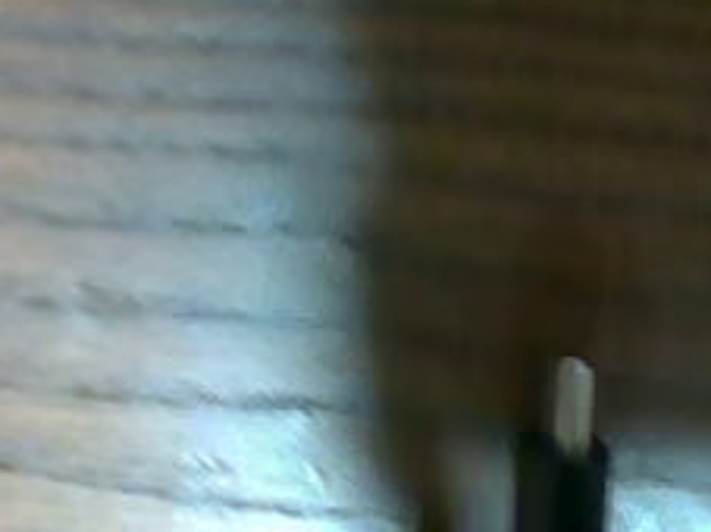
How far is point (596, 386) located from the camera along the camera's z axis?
3.34 inches

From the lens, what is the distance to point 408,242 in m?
0.085

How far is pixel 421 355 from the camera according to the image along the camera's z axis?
0.290 feet

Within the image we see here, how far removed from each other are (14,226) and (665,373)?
5.7 centimetres

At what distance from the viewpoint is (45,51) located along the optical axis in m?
0.088

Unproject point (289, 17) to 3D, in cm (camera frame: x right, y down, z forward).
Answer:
(-0.5, -1.9, 8.2)

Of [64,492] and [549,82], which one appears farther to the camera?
[64,492]

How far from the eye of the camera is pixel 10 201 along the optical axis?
0.306 feet

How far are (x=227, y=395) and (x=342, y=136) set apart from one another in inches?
1.05

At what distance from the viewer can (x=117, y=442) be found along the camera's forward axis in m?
0.099

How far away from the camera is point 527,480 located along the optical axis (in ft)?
0.288

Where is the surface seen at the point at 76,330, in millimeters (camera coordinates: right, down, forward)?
(-24, 6, 96)

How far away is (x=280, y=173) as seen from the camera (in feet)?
0.282

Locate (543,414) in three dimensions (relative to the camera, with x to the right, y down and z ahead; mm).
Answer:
(16, 13, 87)

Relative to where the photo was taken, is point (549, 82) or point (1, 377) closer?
point (549, 82)

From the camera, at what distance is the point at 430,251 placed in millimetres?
85

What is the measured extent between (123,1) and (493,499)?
5.1cm

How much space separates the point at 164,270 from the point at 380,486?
0.027 meters

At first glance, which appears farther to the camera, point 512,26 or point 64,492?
point 64,492

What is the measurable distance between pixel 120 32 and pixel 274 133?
0.54 inches
